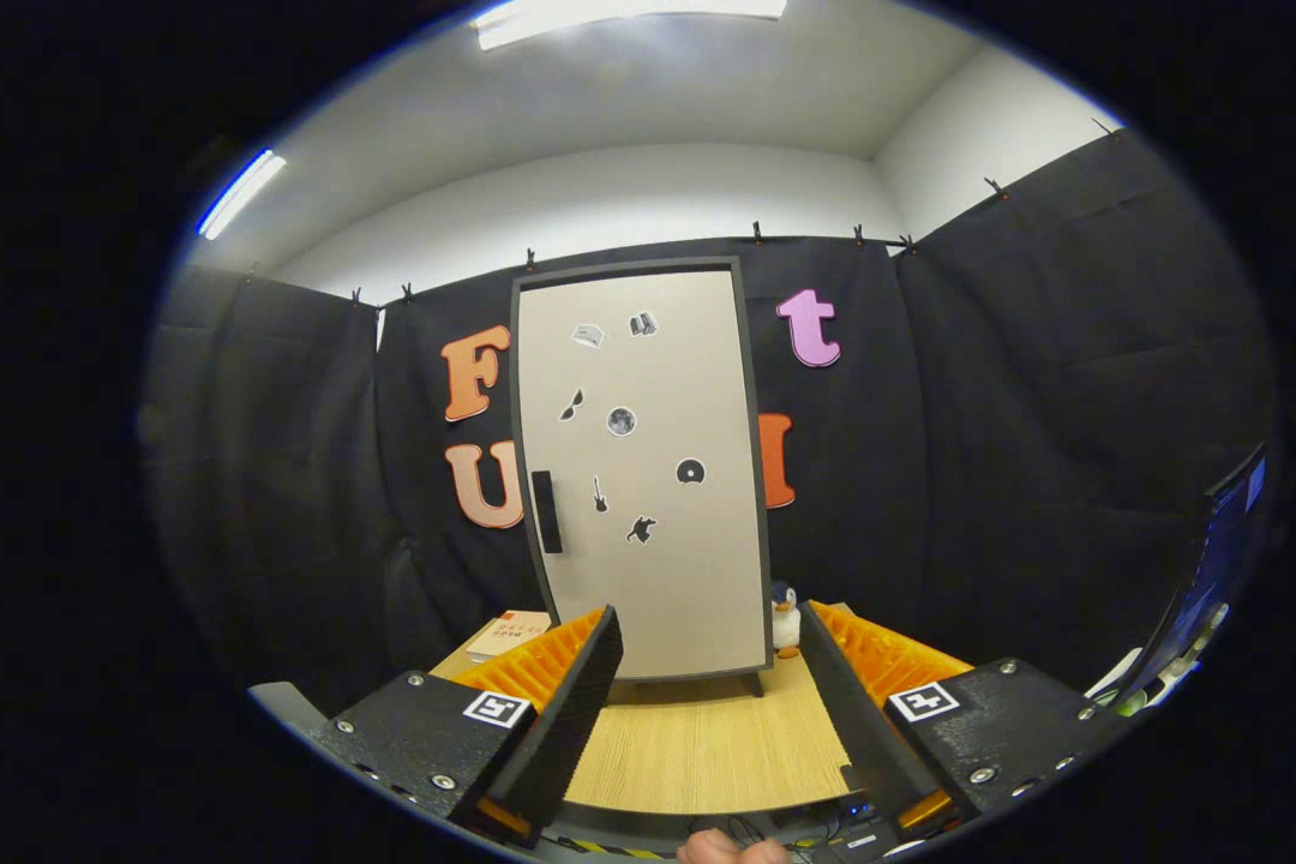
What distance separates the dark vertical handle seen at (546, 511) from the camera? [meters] 0.469 meters.
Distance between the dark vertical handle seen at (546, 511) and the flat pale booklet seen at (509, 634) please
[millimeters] 542 millimeters.
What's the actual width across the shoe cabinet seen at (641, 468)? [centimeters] 31.0 centimeters.
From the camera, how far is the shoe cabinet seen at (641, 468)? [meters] 0.486 meters.
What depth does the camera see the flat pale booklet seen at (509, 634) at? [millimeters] 731 millimeters.
